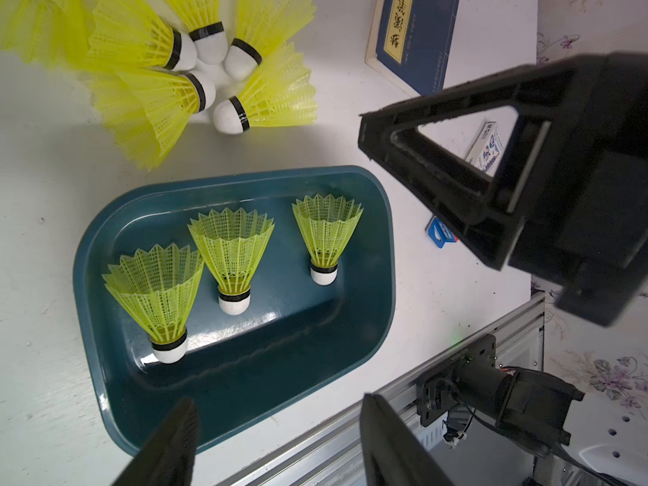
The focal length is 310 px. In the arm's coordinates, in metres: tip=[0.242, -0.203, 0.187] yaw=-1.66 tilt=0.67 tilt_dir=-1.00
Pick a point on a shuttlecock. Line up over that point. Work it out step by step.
Shuttlecock: pixel (230, 234)
Where the gripper would land: (184, 306)
Gap right in the picture ~ 0.036 m
Gap up in the picture ~ 0.042 m
Picture right, in the arm's axes = (cos(yaw), sin(yaw)) = (cos(-1.66), sin(-1.66)) = (-0.089, -0.996)
Picture up, in the arm's axes = (-sin(yaw), cos(yaw)) = (0.996, -0.089)
Move = gap right * picture right + gap up * picture up = 0.036 * (-0.089, -0.996) + 0.042 * (0.996, -0.089) = (0.039, -0.040) m
New position = tip + move = (0.242, -0.203) + (0.039, -0.040) = (0.281, -0.243) m
Distance to move = sqrt(0.039**2 + (-0.040)**2) = 0.056 m
Lined up already (within 0.02 m)? 0.056 >= 0.02, so no
